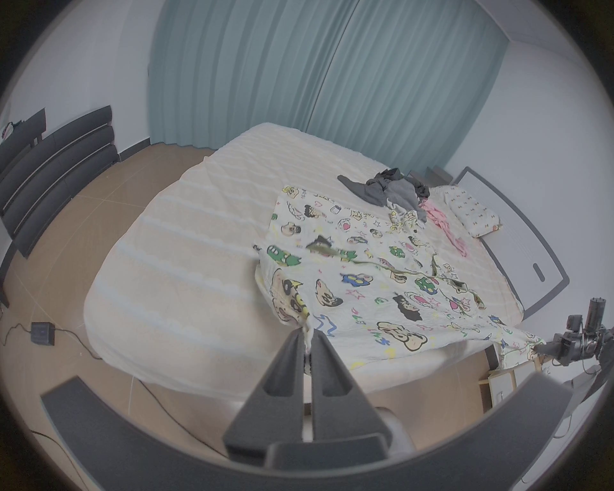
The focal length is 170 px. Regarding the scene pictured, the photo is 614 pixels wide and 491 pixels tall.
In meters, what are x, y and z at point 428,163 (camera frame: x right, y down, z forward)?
(1.475, -0.982, 1.590)

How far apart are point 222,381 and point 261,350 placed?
0.063m

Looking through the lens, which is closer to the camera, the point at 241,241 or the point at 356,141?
the point at 241,241

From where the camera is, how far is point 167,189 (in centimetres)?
31.8

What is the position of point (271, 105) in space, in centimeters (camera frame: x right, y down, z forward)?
(-30.2, -122.2, 116.3)

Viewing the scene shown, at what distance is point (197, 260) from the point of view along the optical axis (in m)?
0.234

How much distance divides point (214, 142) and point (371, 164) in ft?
4.994

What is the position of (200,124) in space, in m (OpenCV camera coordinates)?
(-1.036, -1.185, 1.225)

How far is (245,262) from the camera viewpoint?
0.264 m

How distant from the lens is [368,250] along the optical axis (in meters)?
0.376

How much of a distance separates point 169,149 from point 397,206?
205.5 centimetres

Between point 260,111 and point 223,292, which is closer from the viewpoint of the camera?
point 223,292

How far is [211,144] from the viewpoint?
1.412 meters

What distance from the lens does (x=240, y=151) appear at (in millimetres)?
563

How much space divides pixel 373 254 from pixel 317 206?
0.626 feet

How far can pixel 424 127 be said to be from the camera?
1.235 meters

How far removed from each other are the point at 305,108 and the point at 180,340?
5.469 ft

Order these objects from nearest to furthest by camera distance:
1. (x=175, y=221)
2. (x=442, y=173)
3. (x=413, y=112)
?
(x=175, y=221) → (x=413, y=112) → (x=442, y=173)

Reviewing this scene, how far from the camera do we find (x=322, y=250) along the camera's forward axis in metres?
0.326

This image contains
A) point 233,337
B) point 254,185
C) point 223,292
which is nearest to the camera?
point 233,337

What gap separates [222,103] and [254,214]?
5.159 feet

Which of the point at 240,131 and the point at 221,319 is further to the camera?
the point at 240,131

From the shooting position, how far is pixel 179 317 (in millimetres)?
171
